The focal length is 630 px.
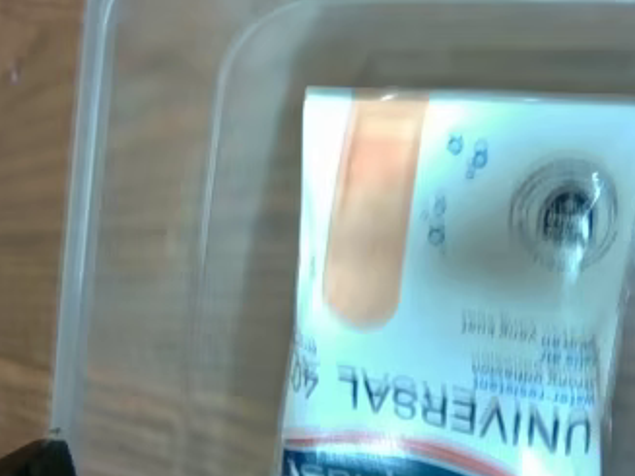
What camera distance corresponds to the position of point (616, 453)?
167mm

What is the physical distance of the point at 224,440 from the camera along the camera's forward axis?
0.695 ft

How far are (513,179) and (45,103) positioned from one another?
0.178 meters

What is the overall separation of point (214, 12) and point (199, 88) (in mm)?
25

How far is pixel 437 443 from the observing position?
13.7 cm

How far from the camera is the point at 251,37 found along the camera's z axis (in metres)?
0.205

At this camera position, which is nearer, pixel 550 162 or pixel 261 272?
pixel 550 162

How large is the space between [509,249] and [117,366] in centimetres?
15.3

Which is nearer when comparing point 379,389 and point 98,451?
point 379,389

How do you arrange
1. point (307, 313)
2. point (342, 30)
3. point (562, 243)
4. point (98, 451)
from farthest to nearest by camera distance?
point (98, 451) > point (342, 30) > point (307, 313) > point (562, 243)

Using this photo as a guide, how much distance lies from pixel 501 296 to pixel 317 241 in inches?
1.75

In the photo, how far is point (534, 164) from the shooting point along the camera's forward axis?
0.130 m

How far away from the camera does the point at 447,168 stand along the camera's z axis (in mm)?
137

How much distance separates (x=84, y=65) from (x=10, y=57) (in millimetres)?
34

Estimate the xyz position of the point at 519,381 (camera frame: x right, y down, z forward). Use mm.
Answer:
(43, 30, 130)

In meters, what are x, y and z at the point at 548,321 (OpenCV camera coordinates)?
(0.049, 0.018, 0.129)

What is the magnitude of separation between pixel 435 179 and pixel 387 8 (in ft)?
0.246

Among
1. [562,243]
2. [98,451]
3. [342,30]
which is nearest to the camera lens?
[562,243]

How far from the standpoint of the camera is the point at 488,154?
13.4cm

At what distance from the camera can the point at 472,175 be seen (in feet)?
0.443

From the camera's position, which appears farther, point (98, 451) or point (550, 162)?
point (98, 451)

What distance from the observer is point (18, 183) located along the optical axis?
241 millimetres

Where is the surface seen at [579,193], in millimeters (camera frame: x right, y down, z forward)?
(54, -9, 127)
